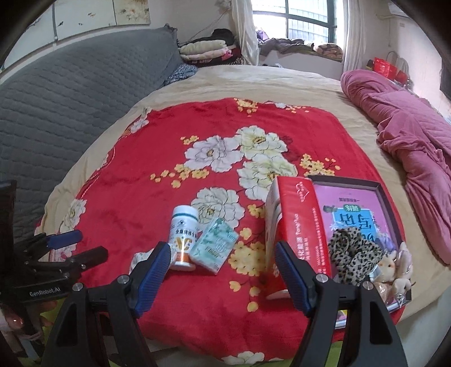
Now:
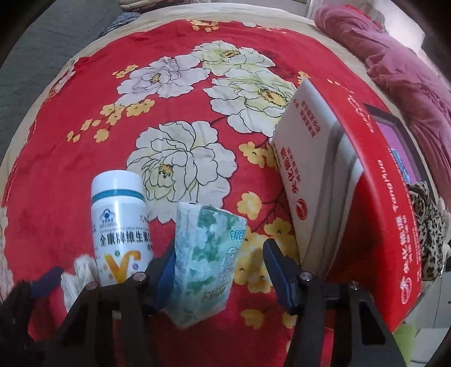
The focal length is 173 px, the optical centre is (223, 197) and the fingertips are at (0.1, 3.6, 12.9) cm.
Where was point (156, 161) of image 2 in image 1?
[206, 206]
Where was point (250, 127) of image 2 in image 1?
[256, 196]
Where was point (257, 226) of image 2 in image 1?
[247, 243]
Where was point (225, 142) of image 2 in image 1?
[241, 203]
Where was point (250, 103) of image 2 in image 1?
[260, 182]
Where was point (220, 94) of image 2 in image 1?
[245, 174]
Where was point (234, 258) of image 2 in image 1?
[226, 245]
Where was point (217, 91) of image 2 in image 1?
[244, 172]
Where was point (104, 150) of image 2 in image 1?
[177, 193]
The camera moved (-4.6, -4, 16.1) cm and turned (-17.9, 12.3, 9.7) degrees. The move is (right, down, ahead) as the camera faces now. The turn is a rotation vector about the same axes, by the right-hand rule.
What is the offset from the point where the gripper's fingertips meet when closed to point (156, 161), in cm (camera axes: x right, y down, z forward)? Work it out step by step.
In image 1: (206, 206)
Lens distortion: small
With the camera's turn undone = (206, 206) rotated by (17.9, -12.3, -9.7) degrees = (163, 156)
Disparity in x = 163 - 156 = 7 px, too small to triangulate
Estimated depth ~ 15.4 cm
Right of the camera ~ -6.4 cm
Down from the camera ~ -3.4 cm
Offset = (right, down, depth) - fingertips = (-6.4, -3.4, 15.4) - (0.1, 3.6, 12.9) = (-6.5, -7.0, 2.5) cm
Between the fingers? no
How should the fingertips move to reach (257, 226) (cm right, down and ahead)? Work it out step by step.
In image 1: (247, 243)
Lens distortion: small
With the camera's turn undone = (247, 243) rotated by (17.9, -12.3, -9.7) degrees = (212, 186)
Disparity in x = 212 - 257 = -45 px
Pixels from centre = 212 - 223 = -11 px
Depth = (focal length * move right - pixels from centre * move ahead) / disparity = (173 * (-4.6) - (-11) * 16.1) / (-45) = (-795.8 - (-177.1)) / (-45) = -618.7 / (-45) = 13.7 cm
Right of the camera = (x - centre x) * depth / focal length = (257 - 223) * 13.7 / 173 = 2.7 cm
Down from the camera = (y - centre y) * depth / focal length = (226 - 197) * 13.7 / 173 = 2.3 cm
Offset = (right, down, depth) - fingertips = (2.7, 2.3, 13.7) - (0.1, 3.6, 12.9) = (2.6, -1.3, 0.8) cm
Between the fingers? maybe
